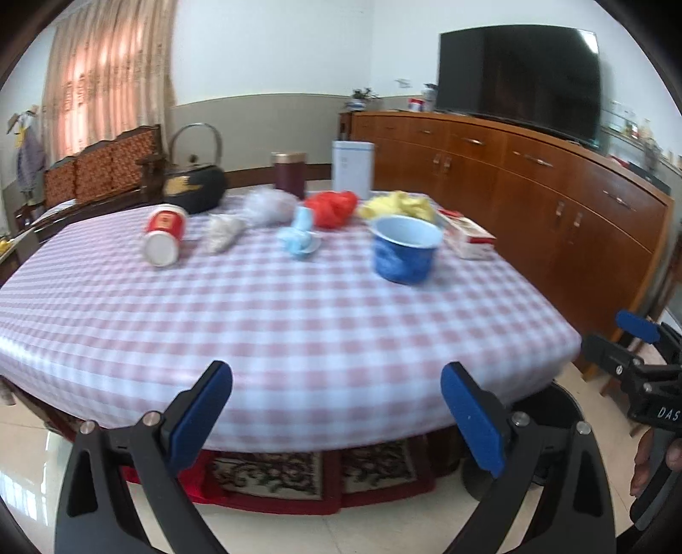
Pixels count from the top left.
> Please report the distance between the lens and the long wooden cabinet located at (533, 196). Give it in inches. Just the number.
30.1
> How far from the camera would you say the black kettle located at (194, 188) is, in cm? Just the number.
42.1
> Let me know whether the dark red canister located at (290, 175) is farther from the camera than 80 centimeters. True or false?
False.
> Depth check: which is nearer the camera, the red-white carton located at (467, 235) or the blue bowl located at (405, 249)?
blue bowl
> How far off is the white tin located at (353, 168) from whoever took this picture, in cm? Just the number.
49.4
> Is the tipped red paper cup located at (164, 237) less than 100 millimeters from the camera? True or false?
False.
